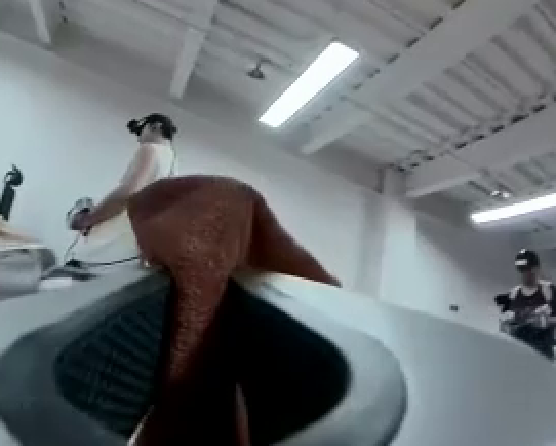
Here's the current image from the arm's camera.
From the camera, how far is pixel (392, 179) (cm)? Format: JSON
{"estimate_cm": 432.6}
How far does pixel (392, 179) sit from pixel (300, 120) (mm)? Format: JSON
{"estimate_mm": 1567}
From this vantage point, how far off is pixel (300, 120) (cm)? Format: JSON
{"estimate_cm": 378.3}
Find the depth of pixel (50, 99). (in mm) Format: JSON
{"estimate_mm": 2693}
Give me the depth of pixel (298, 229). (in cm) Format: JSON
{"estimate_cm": 386.6}
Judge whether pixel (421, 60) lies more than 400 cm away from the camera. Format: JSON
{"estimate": false}
